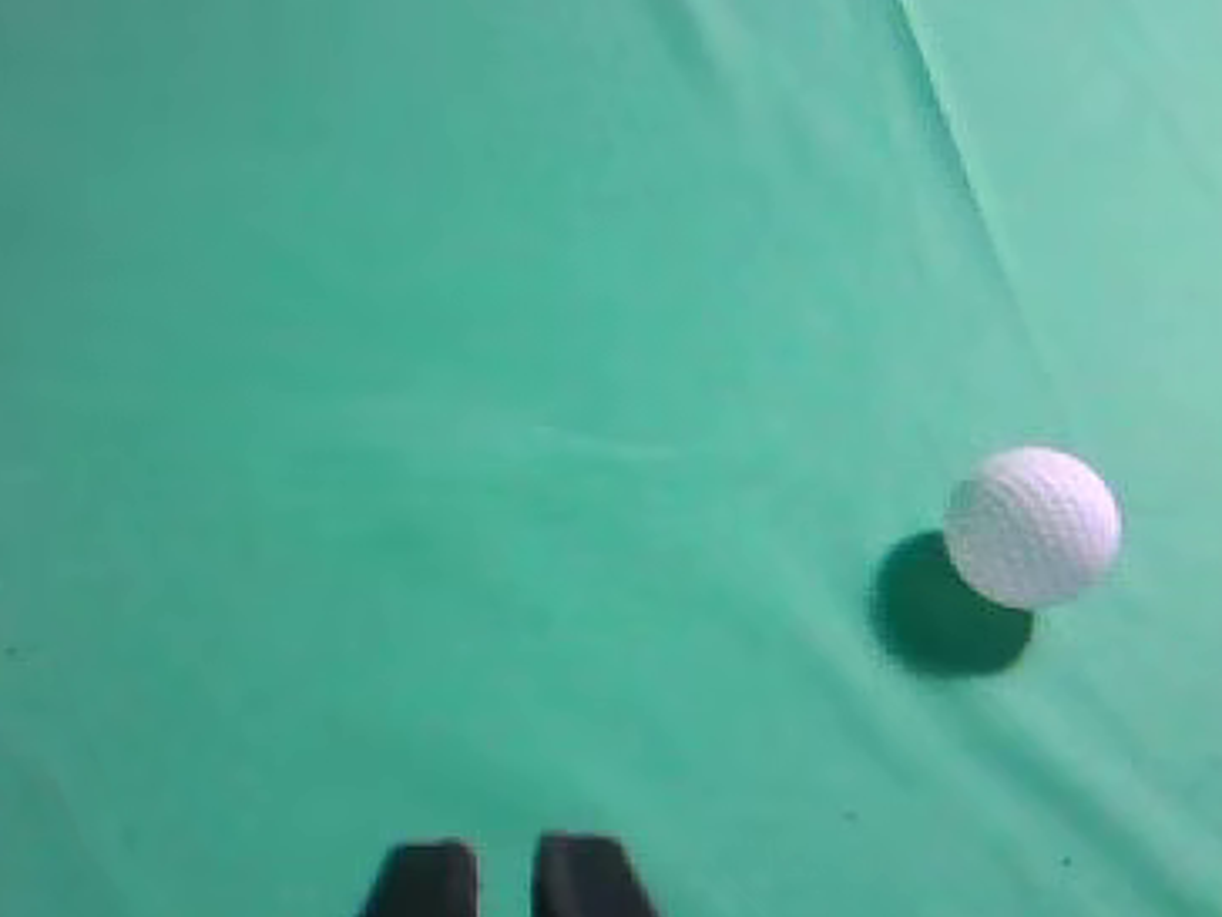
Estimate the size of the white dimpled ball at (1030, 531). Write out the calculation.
Actual span: about 3.8 cm
Opposite edges: (974, 588), (1090, 472)
Apparent span = sqrt((1090 - 974)^2 + (588 - 472)^2) = 164 px
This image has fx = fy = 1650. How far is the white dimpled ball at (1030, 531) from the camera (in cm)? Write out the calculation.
Distance from the camera = focal length * actual span / apparent span = 1650 * 3.8 / 164 = 38.2 cm
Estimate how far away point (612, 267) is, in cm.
45.1
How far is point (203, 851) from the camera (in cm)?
31.5
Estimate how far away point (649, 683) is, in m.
0.371
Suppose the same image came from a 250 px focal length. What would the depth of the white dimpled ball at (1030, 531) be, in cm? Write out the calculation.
Distance from the camera = focal length * actual span / apparent span = 250 * 3.8 / 164 = 5.8 cm
